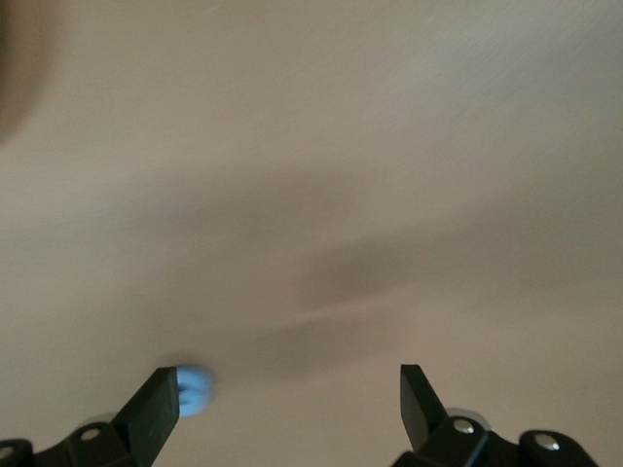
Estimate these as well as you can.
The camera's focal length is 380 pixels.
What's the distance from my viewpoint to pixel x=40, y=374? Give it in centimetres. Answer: 24.4 centimetres.
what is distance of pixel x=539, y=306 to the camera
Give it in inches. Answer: 8.5 inches.
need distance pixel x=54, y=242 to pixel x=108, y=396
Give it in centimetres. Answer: 10.6 centimetres.
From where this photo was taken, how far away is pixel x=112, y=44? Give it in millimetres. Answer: 195 millimetres.
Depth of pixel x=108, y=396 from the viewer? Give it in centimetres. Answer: 24.6 centimetres.
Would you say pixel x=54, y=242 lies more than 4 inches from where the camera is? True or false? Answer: True.
